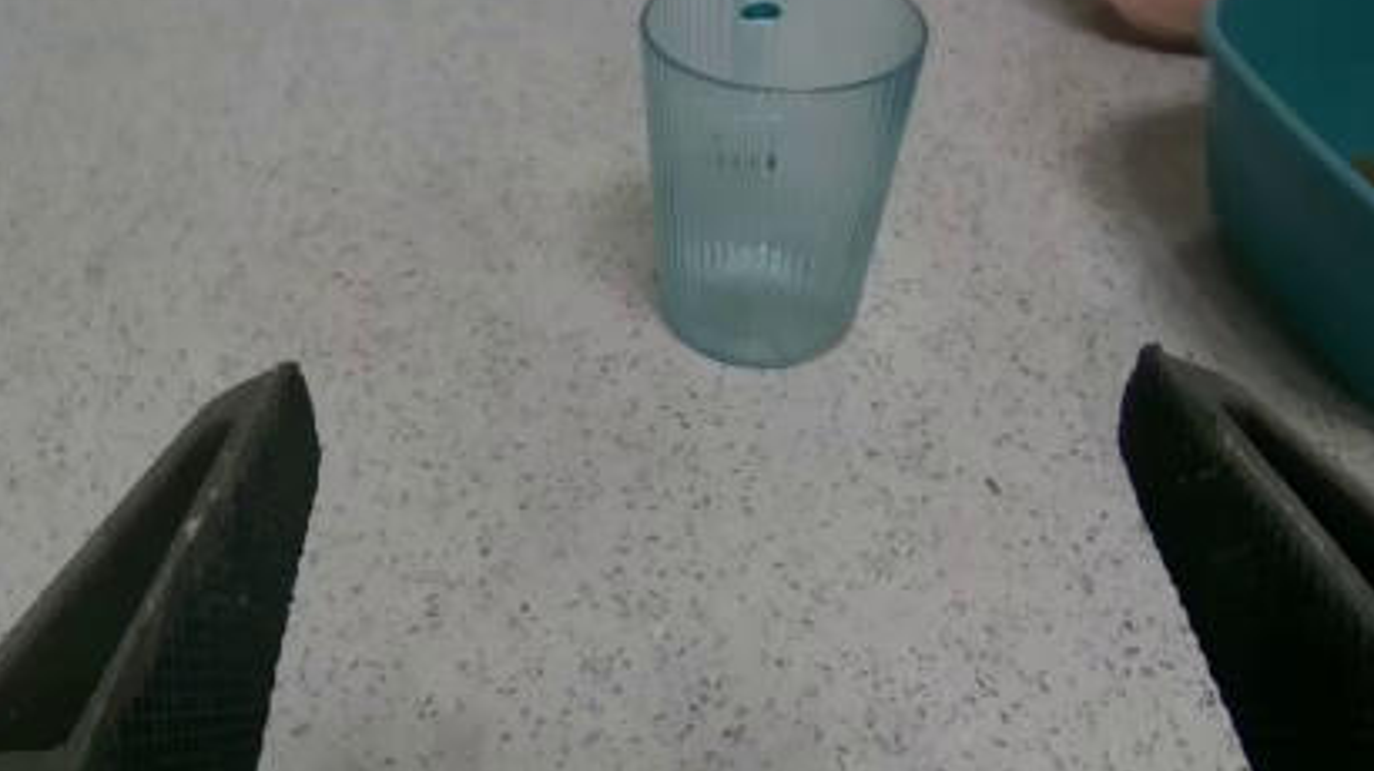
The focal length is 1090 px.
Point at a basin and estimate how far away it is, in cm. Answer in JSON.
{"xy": [1325, 192], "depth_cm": 31.9}
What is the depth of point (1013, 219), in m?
0.428
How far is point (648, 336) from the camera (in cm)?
38.3
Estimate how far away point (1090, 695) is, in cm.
28.3
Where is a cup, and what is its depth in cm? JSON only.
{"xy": [779, 162], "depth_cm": 30.7}
